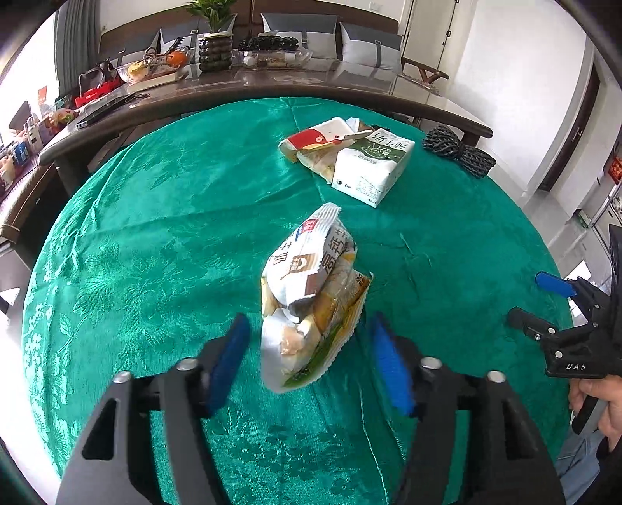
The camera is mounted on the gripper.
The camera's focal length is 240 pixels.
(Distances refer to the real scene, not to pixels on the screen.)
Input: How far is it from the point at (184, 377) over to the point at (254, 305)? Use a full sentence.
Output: The point at (184, 377) and the point at (254, 305) sit about 75 mm from each other.
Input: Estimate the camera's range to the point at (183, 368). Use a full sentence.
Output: From the look of it, the point at (183, 368) is 69 mm from the camera.
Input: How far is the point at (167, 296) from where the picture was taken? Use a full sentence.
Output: The distance from the camera to the point at (167, 296) is 133 mm.
